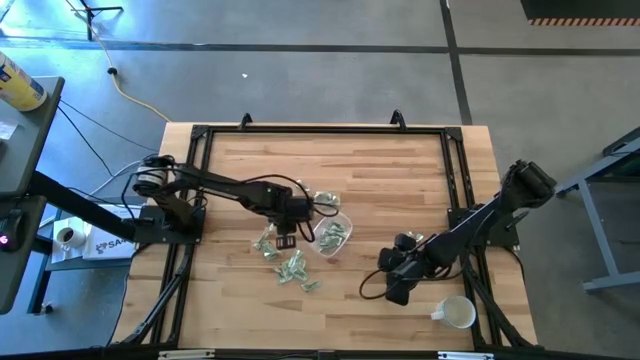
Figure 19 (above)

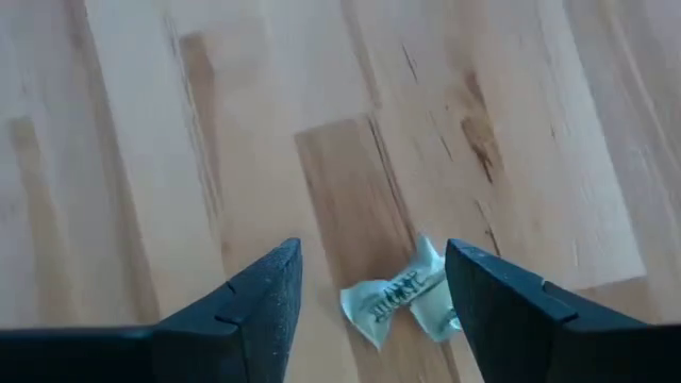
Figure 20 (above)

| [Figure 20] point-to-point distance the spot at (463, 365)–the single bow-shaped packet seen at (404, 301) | 3.8 cm. |
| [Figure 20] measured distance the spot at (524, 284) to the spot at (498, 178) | 8.8 cm. |
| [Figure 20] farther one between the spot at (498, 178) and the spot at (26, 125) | The spot at (26, 125). |
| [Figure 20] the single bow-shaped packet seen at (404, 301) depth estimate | 15.4 cm. |
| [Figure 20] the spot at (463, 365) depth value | 15.3 cm. |
